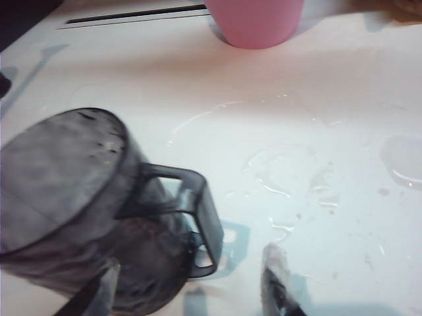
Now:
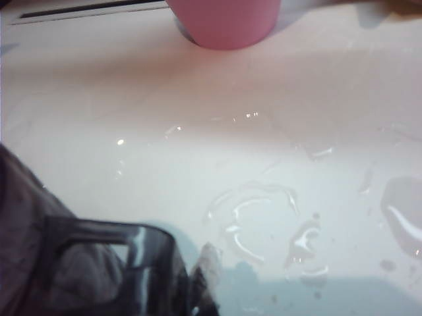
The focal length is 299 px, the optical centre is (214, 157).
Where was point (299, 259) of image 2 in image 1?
[318, 191]
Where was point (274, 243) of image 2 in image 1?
[298, 182]
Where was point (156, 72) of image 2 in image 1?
[196, 66]
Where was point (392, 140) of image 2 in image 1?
[389, 111]
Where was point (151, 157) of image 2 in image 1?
[196, 128]
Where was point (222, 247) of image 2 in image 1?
[258, 186]
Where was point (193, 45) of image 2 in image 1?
[226, 45]
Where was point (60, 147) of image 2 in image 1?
hidden
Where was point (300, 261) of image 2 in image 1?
[318, 192]
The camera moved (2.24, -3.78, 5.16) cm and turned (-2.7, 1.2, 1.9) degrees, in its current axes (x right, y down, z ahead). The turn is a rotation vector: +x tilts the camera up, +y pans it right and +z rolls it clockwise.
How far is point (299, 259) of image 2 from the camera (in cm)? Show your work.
Match in image 1: (318, 191)
Lens distortion: small
Without the rotation = (318, 191) rotated by (2.7, -1.2, -1.9) degrees = (311, 173)
Parallax in y = 173 − 259 = -86 px
Pixels from centre = 173 − 157 = 16 px
Depth = (focal length × move down − pixels from centre × move ahead) / parallax = (299 × (-3.78) − 16 × 5.16) / (-86) = (-1130.22 − 82.56) / (-86) = -1212.78 / (-86) = 14.1 cm
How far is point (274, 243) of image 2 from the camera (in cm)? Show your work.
Match in image 1: (298, 182)
Lens distortion: small
Without the rotation = (298, 182) rotated by (2.7, -1.2, -1.9) degrees = (292, 165)
Parallax in y = 165 − 243 = -78 px
Pixels from centre = 165 − 157 = 8 px
Depth = (focal length × move down − pixels from centre × move ahead) / parallax = (299 × (-3.78) − 8 × 5.16) / (-78) = (-1130.22 − 41.28) / (-78) = -1171.5 / (-78) = 15.0 cm
